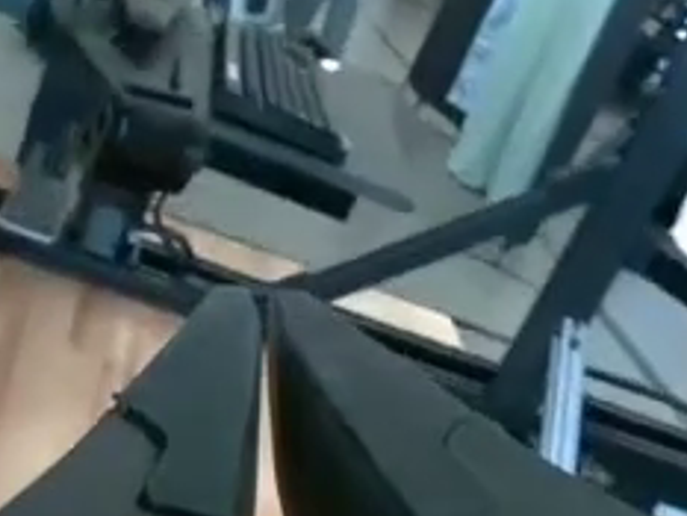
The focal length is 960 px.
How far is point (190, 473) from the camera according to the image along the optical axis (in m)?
0.065

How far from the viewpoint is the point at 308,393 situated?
0.280ft

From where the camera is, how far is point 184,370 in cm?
8.2

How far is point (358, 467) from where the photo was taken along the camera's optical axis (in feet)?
0.239

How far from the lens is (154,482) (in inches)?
2.48

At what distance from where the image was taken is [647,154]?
67.9cm

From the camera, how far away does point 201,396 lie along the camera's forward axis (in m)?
0.077

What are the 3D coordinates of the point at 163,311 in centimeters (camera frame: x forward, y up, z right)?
(88.0, -4.9, -16.8)

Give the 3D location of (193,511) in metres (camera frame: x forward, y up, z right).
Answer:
(0.060, -0.016, -0.010)

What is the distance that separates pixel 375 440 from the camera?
0.237 feet

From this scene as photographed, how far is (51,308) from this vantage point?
2.611 ft
